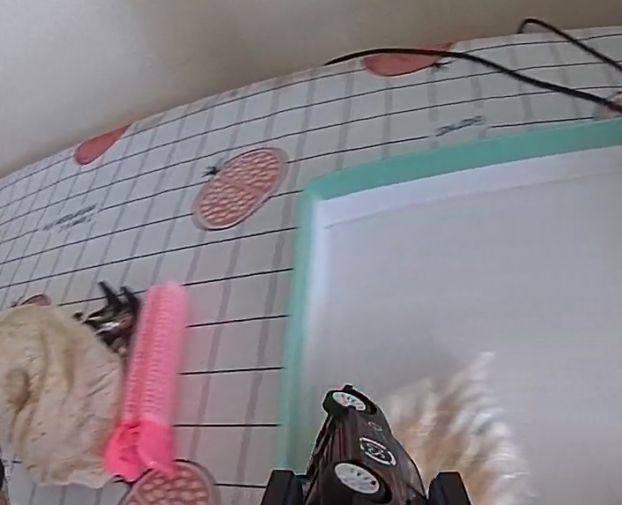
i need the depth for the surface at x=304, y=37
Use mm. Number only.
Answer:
469
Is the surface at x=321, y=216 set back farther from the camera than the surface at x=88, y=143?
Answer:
Nope.
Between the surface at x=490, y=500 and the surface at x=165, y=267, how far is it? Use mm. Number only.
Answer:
246
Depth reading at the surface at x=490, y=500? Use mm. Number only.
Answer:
159
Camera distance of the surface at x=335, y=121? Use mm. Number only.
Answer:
361
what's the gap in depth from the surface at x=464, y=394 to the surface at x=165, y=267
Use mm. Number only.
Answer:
157
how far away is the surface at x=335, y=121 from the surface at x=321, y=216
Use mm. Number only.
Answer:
103
